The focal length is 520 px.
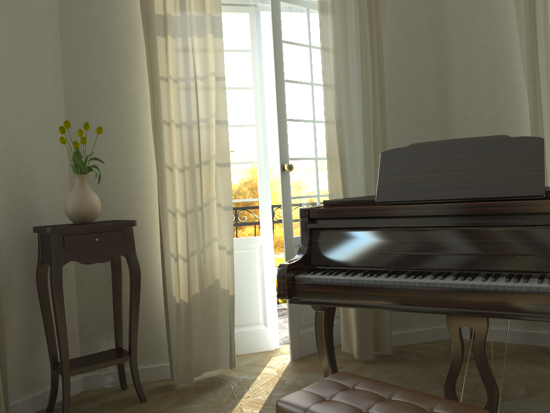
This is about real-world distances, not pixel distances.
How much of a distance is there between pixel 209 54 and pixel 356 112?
1.12 meters

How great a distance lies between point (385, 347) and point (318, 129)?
1.70 m

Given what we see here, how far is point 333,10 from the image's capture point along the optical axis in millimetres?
3611

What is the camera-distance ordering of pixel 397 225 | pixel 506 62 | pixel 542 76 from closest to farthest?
pixel 397 225 < pixel 542 76 < pixel 506 62

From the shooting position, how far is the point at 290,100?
387 cm

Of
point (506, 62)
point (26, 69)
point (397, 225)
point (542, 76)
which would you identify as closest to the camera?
point (397, 225)

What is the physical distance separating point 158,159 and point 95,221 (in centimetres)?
60

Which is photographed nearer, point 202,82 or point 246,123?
point 202,82

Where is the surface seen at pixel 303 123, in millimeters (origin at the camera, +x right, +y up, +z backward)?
(221, 630, -3952)

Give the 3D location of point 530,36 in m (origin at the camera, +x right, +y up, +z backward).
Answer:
(1.77, 1.18, -3.55)

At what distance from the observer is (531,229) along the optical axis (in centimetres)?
206

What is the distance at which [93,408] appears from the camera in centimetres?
318

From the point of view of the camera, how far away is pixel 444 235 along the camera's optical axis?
2.24 m

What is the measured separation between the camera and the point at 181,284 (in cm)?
343

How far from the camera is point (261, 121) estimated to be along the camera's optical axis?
4.05m

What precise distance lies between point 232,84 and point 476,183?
7.57 ft

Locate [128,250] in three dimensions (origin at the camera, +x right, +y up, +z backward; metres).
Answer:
(-0.89, -0.27, -3.17)

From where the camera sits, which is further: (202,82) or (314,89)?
(314,89)

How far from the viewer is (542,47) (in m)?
3.56

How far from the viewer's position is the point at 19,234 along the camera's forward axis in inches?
123

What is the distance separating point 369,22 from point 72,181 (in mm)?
2369

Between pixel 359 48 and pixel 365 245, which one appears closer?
pixel 365 245

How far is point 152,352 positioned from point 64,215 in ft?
3.60
